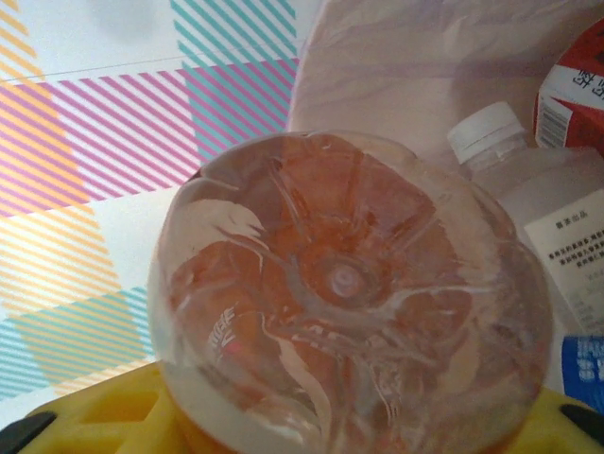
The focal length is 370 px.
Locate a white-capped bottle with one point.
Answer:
[487, 132]

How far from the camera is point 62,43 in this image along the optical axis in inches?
9.13

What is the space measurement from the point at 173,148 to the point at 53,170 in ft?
0.28

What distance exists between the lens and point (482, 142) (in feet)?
0.57

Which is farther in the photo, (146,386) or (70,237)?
(70,237)

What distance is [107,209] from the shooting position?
289 mm

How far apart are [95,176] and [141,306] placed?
12.9 centimetres

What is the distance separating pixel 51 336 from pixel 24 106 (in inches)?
7.80

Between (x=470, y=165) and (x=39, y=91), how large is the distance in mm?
267

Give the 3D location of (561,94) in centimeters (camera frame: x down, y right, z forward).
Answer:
(-5.7, 11.2, 16.0)

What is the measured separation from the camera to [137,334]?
13.89 inches

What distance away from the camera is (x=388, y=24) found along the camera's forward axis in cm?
14.7

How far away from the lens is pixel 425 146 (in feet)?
0.70

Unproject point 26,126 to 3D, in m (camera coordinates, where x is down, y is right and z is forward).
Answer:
(-0.068, -0.185, 0.245)

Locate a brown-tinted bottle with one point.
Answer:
(350, 293)

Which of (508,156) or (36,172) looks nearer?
(508,156)

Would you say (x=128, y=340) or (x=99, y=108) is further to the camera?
(x=128, y=340)

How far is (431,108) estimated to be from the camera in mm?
200

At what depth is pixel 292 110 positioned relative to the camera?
0.18 meters
